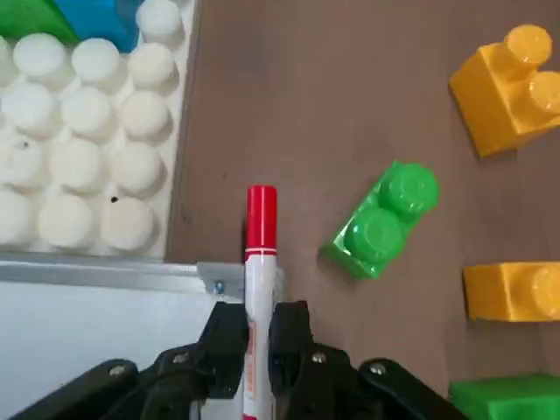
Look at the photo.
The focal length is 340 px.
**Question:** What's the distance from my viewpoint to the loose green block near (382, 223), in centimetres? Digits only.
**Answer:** 16.4

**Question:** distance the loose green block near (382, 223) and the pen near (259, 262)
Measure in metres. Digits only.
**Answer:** 0.067

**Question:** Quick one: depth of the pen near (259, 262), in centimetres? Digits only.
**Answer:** 13.4

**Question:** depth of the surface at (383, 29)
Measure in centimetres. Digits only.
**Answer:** 25.5

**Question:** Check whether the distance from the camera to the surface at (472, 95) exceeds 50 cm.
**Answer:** no

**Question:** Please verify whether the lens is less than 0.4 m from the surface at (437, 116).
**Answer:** yes

